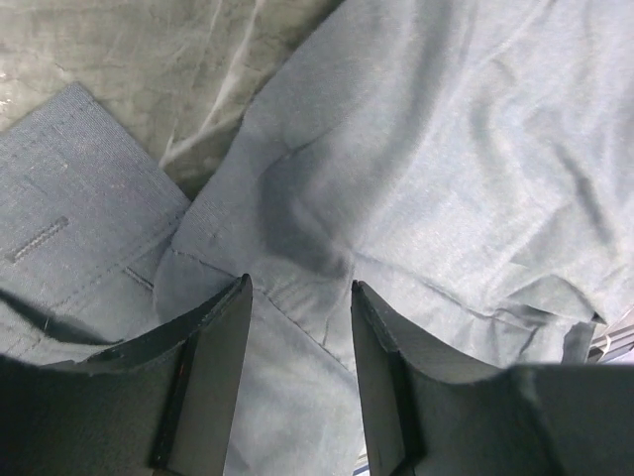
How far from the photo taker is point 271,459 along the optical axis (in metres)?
0.199

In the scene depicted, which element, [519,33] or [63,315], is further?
[519,33]

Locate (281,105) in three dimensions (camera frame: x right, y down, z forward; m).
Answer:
(-0.012, -0.048, 0.139)

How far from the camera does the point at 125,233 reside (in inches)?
5.46

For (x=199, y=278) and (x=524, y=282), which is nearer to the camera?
(x=199, y=278)

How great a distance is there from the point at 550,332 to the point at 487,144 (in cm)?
18.1

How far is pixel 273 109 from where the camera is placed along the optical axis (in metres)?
0.139

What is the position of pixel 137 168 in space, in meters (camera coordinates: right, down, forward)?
(-0.060, -0.024, 0.129)

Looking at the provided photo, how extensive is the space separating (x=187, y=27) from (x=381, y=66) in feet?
0.227

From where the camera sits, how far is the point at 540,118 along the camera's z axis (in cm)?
20.5

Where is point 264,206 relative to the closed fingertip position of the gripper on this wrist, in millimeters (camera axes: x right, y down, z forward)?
(-14, -31, 7)

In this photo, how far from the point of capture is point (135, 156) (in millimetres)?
127

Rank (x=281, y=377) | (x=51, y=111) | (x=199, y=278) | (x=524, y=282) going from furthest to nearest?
(x=524, y=282), (x=281, y=377), (x=199, y=278), (x=51, y=111)

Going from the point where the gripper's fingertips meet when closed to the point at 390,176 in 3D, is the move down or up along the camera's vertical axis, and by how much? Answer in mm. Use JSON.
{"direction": "up", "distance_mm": 45}

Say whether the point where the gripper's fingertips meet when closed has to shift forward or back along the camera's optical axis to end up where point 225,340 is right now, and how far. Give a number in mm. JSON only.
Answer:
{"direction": "back", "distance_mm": 40}

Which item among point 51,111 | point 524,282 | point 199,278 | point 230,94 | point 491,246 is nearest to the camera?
point 51,111

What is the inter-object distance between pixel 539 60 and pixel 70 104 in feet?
0.654

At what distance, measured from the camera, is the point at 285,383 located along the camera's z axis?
7.54 inches

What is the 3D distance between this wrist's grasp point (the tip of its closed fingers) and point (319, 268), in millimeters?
28

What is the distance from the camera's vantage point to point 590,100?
0.706 ft

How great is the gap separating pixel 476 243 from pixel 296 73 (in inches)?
5.91

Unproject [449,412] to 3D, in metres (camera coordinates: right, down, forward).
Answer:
(0.017, 0.022, 0.049)

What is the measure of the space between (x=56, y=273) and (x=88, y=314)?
0.023 meters

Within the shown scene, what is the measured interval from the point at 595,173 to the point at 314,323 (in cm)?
19.0

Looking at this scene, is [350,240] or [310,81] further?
[350,240]

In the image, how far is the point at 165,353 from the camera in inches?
3.00

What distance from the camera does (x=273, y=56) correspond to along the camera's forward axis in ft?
0.431
